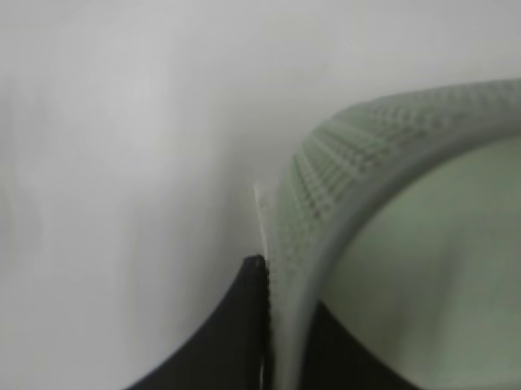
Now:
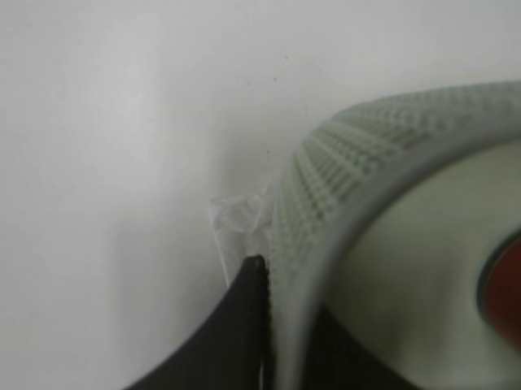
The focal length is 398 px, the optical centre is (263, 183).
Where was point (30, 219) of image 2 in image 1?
[101, 189]
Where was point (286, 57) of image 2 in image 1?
[334, 59]
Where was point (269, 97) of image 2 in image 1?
[315, 94]
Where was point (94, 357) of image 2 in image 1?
[146, 314]
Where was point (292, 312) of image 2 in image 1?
on the gripper
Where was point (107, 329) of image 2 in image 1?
[159, 290]
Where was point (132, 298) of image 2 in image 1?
[182, 264]
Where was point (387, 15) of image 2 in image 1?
[424, 27]
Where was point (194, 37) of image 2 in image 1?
[254, 37]
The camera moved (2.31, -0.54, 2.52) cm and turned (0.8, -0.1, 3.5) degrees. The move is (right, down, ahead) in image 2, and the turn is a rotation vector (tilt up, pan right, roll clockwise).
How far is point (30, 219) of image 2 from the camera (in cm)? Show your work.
Same point in image 1: (101, 189)
Lens distortion: small
Without the rotation = (101, 189) rotated by (-0.8, 0.1, -3.5) degrees = (103, 204)
Disparity in x = 103 − 30 = 73 px
Pixels from centre = 103 − 263 = -160 px
Depth = (focal length × move right − pixels from centre × move ahead) ÷ disparity = (398 × 2.31 − (-160) × 2.52) ÷ 73 = (919.38 − (-403.2)) ÷ 73 = 1322.58 ÷ 73 = 18.1 cm
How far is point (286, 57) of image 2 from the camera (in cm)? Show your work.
Same point in image 1: (334, 59)
Lens distortion: small
Without the rotation = (334, 59) rotated by (-0.8, 0.1, -3.5) degrees = (327, 61)
Disparity in x = 327 − 286 = 41 px
Pixels from centre = 327 − 263 = 64 px
Depth = (focal length × move right − pixels from centre × move ahead) ÷ disparity = (398 × 2.31 − 64 × 2.52) ÷ 41 = (919.38 − 161.28) ÷ 41 = 758.1 ÷ 41 = 18.5 cm
